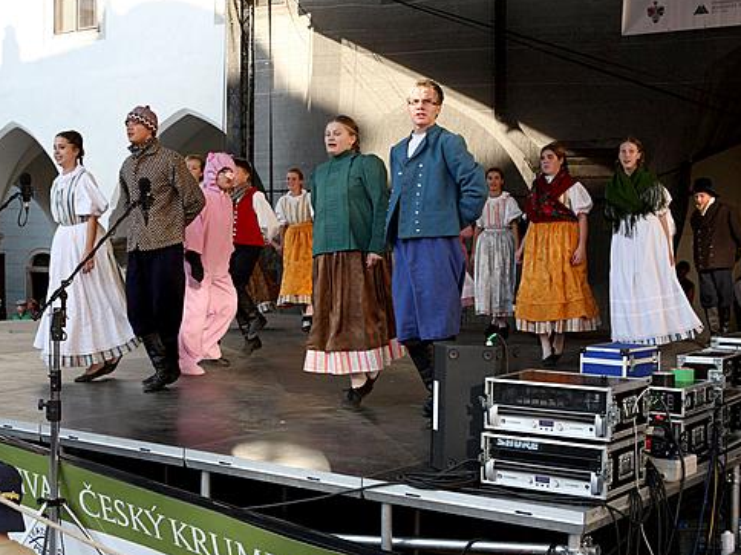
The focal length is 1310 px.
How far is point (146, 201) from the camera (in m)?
6.27
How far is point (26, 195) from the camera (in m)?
6.06
